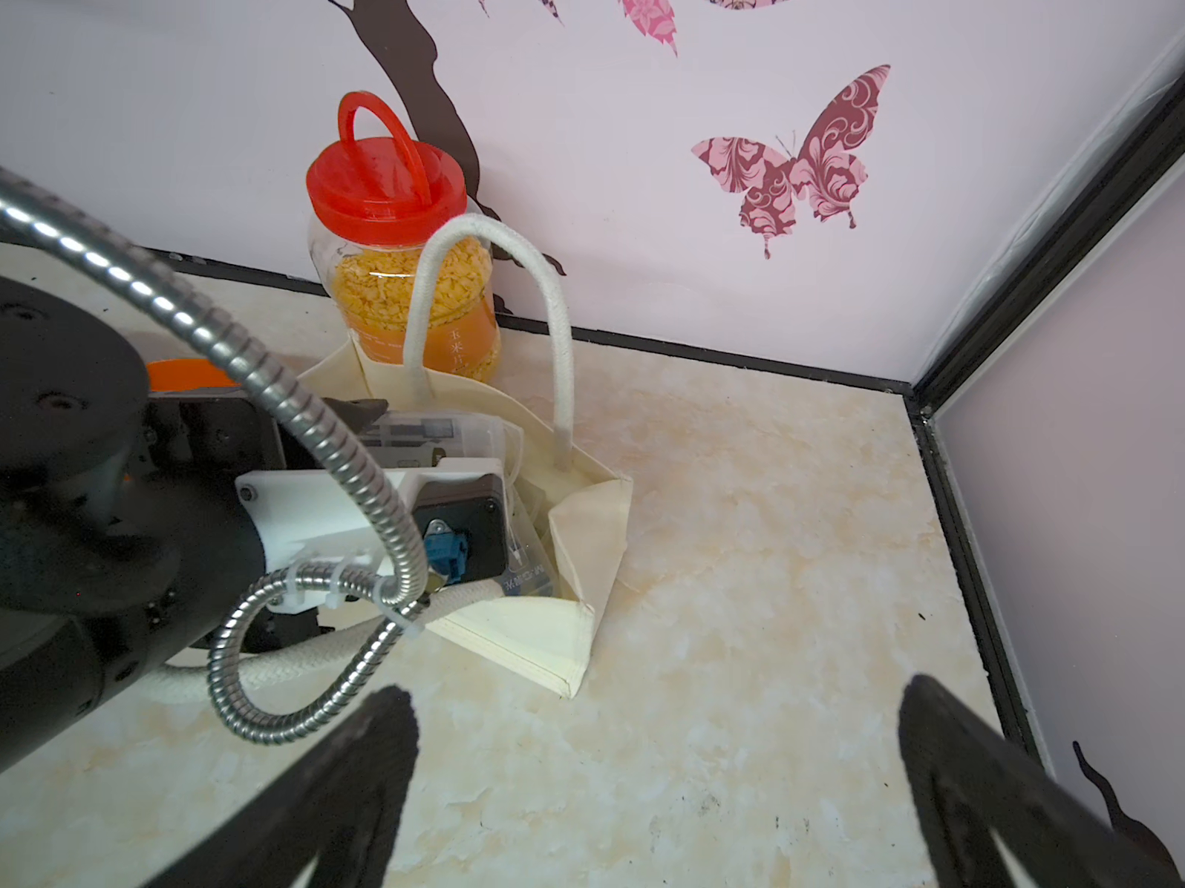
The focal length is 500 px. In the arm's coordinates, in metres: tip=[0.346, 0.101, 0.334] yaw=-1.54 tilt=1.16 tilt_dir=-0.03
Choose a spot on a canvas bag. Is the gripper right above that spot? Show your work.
Canvas bag: pixel (534, 635)
Where the gripper would land: (588, 829)
Gap right in the image ≈ -0.049 m
Gap up in the image ≈ 0.094 m
Image right, in the arm's axes = (cos(yaw), sin(yaw)) = (cos(-1.54), sin(-1.54)) = (0.031, -1.000)
Image up, in the arm's axes = (-sin(yaw), cos(yaw)) = (1.000, 0.031)
Move = gap right × image right + gap up × image up = -0.049 × (0.031, -1.000) + 0.094 × (1.000, 0.031) = (0.092, 0.052) m
Target = tip + move = (0.346, 0.101) + (0.092, 0.052) = (0.438, 0.153) m
Distance to move = √(0.092² + 0.052²) = 0.106 m
Lined up (within 0.02 m)? 0.106 ≥ 0.02, so no
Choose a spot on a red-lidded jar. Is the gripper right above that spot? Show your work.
Red-lidded jar: pixel (385, 187)
Where the gripper would land: (588, 829)
Gap right in the image ≈ -0.189 m
Gap up in the image ≈ 0.334 m
Image right, in the arm's axes = (cos(yaw), sin(yaw)) = (cos(-1.54), sin(-1.54)) = (0.031, -1.000)
Image up, in the arm's axes = (-sin(yaw), cos(yaw)) = (1.000, 0.031)
Move = gap right × image right + gap up × image up = -0.189 × (0.031, -1.000) + 0.334 × (1.000, 0.031) = (0.328, 0.199) m
Target = tip + move = (0.346, 0.101) + (0.328, 0.199) = (0.674, 0.300) m
Distance to move = √(0.328² + 0.199²) = 0.384 m
Lined up (within 0.02 m)? 0.384 ≥ 0.02, so no
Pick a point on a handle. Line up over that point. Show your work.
Handle: pixel (360, 100)
Where the gripper would land: (588, 829)
Gap right in the image ≈ -0.204 m
Gap up in the image ≈ 0.361 m
Image right, in the arm's axes = (cos(yaw), sin(yaw)) = (cos(-1.54), sin(-1.54)) = (0.031, -1.000)
Image up, in the arm's axes = (-sin(yaw), cos(yaw)) = (1.000, 0.031)
Move = gap right × image right + gap up × image up = -0.204 × (0.031, -1.000) + 0.361 × (1.000, 0.031) = (0.355, 0.215) m
Target = tip + move = (0.346, 0.101) + (0.355, 0.215) = (0.701, 0.316) m
Distance to move = √(0.355² + 0.215²) = 0.415 m
Lined up before moving (within 0.02 m)? 0.415 ≥ 0.02, so no
